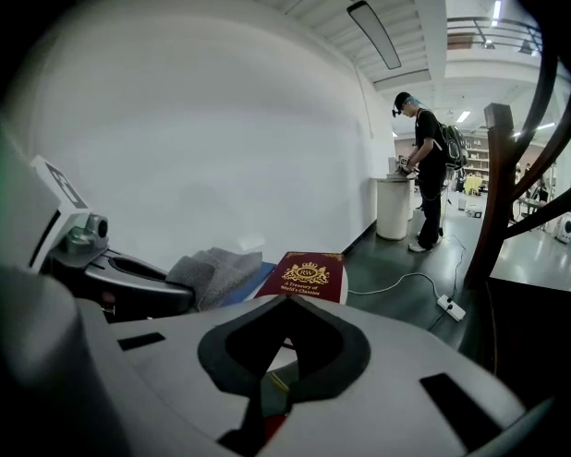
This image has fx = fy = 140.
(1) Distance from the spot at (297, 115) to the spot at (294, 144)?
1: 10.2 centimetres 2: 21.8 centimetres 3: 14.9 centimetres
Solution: 2
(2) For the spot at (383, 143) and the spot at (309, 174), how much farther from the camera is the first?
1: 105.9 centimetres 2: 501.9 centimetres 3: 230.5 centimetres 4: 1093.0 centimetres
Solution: 1
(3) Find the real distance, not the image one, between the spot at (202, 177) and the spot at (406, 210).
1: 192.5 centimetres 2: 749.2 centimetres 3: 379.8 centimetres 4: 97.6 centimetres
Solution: 1
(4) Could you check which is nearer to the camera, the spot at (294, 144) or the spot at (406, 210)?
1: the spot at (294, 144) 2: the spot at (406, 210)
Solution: 1
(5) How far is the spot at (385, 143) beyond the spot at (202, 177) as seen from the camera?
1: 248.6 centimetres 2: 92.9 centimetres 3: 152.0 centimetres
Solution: 3
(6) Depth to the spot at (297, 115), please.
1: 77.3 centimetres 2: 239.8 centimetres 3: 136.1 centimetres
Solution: 1
